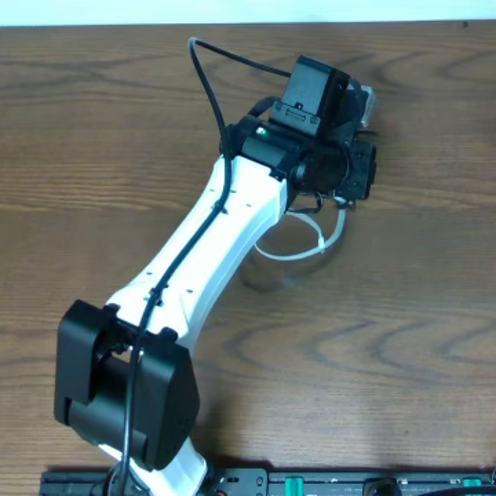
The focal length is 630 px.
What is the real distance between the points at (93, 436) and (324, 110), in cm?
35.7
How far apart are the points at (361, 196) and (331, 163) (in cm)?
6.1
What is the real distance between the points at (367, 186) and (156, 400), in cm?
35.8
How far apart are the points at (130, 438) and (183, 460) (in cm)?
17.2
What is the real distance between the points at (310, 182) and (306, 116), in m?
0.064
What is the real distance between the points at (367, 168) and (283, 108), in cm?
13.8
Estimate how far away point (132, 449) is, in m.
0.467
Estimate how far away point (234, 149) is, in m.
0.545
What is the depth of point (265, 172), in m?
0.533
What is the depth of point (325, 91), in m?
0.605
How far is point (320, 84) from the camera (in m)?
0.595
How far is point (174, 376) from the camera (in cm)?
42.5
